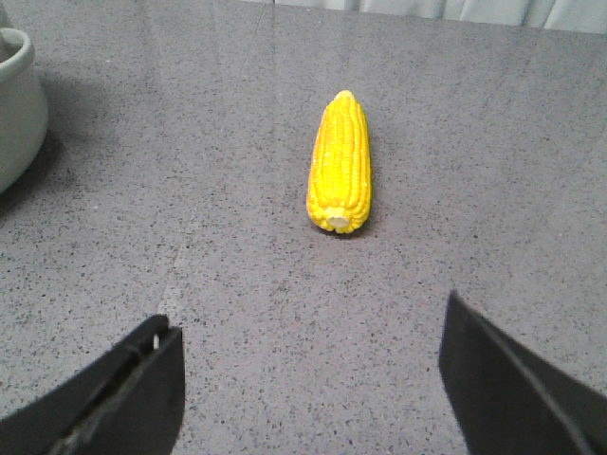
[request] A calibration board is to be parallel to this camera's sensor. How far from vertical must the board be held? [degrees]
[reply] Approximately 48°.
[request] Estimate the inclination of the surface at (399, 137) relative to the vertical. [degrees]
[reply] Approximately 90°.
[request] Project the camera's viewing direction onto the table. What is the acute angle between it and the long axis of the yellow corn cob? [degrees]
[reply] Approximately 0°.
